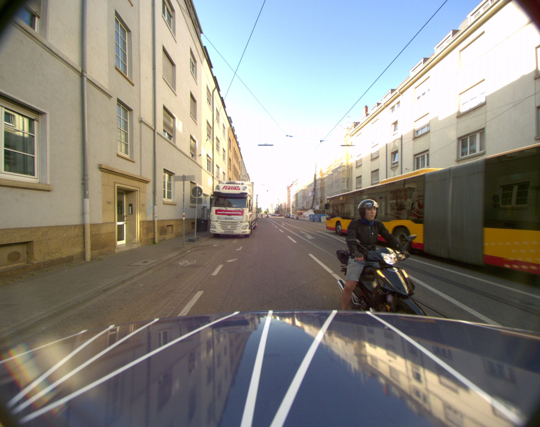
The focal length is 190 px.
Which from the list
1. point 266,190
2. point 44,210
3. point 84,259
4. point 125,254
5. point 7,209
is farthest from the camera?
point 266,190

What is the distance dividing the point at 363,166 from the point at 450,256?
2541cm

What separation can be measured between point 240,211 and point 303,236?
4.82m

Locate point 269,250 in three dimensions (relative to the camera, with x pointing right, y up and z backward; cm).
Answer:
(-7, -158, -853)

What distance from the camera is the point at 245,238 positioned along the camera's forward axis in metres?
12.4

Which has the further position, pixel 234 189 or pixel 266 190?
pixel 266 190

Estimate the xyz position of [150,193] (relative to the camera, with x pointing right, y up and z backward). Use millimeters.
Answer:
(-5661, 1037, -8934)

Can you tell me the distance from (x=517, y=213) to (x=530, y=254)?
0.82 meters

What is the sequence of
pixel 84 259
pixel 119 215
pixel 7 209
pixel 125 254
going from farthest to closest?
pixel 119 215, pixel 125 254, pixel 84 259, pixel 7 209

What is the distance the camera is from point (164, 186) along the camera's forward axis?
10466 millimetres

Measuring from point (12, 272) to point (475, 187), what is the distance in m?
10.8

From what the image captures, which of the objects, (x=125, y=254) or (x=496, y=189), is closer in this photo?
(x=496, y=189)

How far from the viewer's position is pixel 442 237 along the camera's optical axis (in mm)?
5482

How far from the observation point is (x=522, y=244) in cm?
382

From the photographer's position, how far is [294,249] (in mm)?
8825

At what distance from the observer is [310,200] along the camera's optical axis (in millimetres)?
50246

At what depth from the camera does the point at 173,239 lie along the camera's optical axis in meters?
11.1

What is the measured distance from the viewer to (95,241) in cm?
594

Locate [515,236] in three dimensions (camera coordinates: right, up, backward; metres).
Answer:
(5.07, -0.43, -3.93)

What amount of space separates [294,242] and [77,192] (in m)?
8.95

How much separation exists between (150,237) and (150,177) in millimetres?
2789

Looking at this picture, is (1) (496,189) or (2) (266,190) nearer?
(1) (496,189)

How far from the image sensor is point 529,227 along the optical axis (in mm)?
3736
